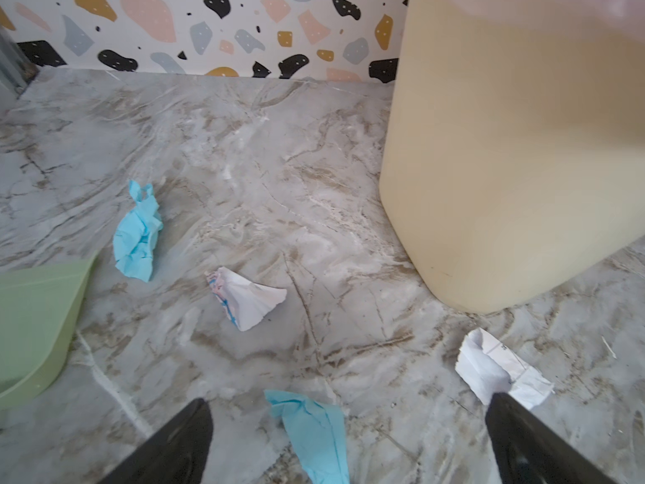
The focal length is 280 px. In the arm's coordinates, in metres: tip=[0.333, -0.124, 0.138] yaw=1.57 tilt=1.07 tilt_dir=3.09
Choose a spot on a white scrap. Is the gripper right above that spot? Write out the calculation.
White scrap: at (496, 367)
Where the gripper would land: (330, 439)
Gap right in the picture ≈ 0.123 m
Gap up in the picture ≈ 0.042 m
Picture right, in the arm's axes = (cos(yaw), sin(yaw)) = (cos(1.57), sin(1.57)) = (0.001, 1.000)
Picture up, in the arm's axes = (-sin(yaw), cos(yaw)) = (-1.000, 0.001)
Move = gap right * picture right + gap up * picture up = 0.123 * (0.001, 1.000) + 0.042 * (-1.000, 0.001) = (-0.042, 0.123) m
New position = tip + move = (0.333, -0.124) + (-0.042, 0.123) = (0.291, -0.001) m
Length of the move = sqrt((-0.042)^2 + 0.123^2) = 0.130 m
Lined up (within 0.02 m)? 0.130 >= 0.02, so no
